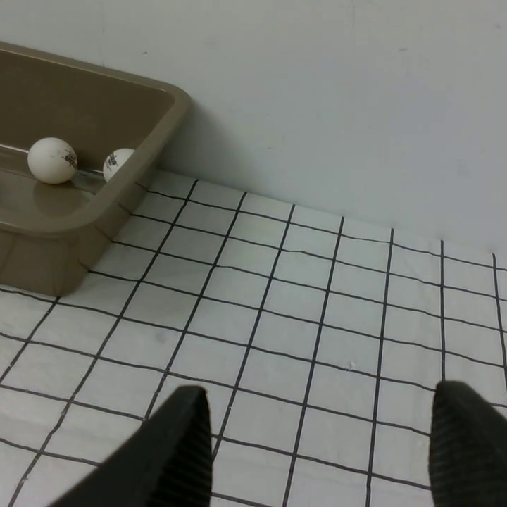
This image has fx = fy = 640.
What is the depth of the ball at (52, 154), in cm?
53.1
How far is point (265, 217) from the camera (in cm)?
58.1
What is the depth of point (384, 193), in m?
0.582
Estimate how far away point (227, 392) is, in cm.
42.5
